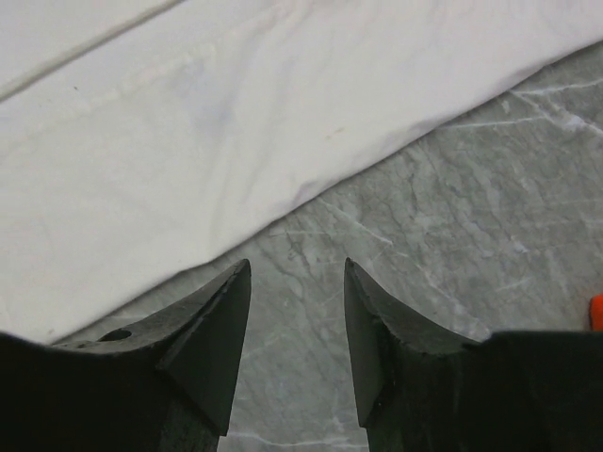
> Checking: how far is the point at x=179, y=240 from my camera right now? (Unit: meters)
0.256 m
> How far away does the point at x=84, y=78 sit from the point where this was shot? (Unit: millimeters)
248 mm
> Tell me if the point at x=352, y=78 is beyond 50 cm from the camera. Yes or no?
no
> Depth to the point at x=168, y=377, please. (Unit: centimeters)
6.5 cm
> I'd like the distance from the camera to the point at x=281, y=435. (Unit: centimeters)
26.6 cm
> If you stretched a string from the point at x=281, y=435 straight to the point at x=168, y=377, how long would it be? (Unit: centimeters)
23.7 cm
